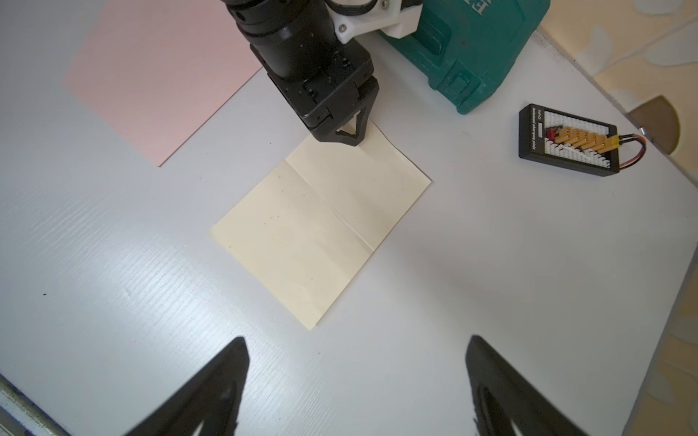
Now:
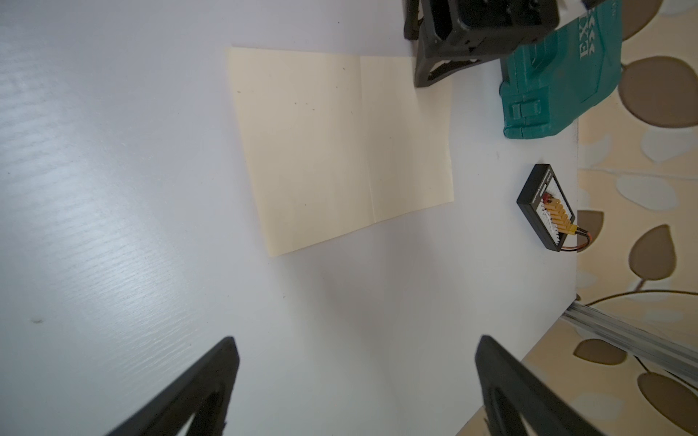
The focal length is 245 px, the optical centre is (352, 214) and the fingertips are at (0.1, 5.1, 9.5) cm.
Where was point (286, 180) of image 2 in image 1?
[284, 267]
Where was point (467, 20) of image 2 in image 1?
[306, 110]
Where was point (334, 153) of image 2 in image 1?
[307, 227]
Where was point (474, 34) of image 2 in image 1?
[317, 111]
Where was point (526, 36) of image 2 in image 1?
[354, 80]
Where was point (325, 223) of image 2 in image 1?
[330, 279]
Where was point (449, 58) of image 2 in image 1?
[335, 127]
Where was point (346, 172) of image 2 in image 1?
[324, 233]
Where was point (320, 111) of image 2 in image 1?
[281, 210]
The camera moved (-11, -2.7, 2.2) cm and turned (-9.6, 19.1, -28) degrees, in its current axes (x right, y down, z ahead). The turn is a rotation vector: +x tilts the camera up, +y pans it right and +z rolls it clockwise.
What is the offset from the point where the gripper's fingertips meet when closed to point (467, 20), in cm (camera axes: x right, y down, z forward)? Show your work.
Match in image 1: (306, 110)
Lens distortion: small
Corrected for the turn = (306, 110) rotated by (9.6, -19.1, 28) degrees = (286, 12)
Disparity in x = 286 - 467 = -181 px
Pixels from centre = 286 - 352 = -66 px
Depth = (focal length * move right - pixels from centre * move ahead) / disparity = (245 * (-11) - (-66) * 2.2) / (-181) = (-2695 - (-145.2)) / (-181) = -2549.8 / (-181) = 14.1 cm
Right of the camera ~ 6.6 cm
Down from the camera ~ -10.5 cm
From the fingertips = (right, down, depth) - fingertips = (6.6, -10.5, 14.1) - (0.1, 5.1, 9.5) = (6.5, -15.6, 4.6) cm
Between the fingers? no
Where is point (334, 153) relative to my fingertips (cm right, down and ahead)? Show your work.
Match in image 1: (307, 227)
Lens distortion: small
Corrected for the turn = (307, 227) rotated by (9.6, -19.1, 28) degrees = (225, 138)
Disparity in x = 225 - 334 = -109 px
Pixels from centre = 225 - 352 = -127 px
Depth = (focal length * move right - pixels from centre * move ahead) / disparity = (245 * (-11) - (-127) * 2.2) / (-109) = (-2695 - (-279.4)) / (-109) = -2415.6 / (-109) = 22.2 cm
Right of the camera ~ -1.6 cm
Down from the camera ~ -5.2 cm
From the fingertips = (right, down, depth) - fingertips = (-1.6, -5.2, 22.2) - (0.1, 5.1, 9.5) = (-1.7, -10.3, 12.7) cm
Between the fingers? no
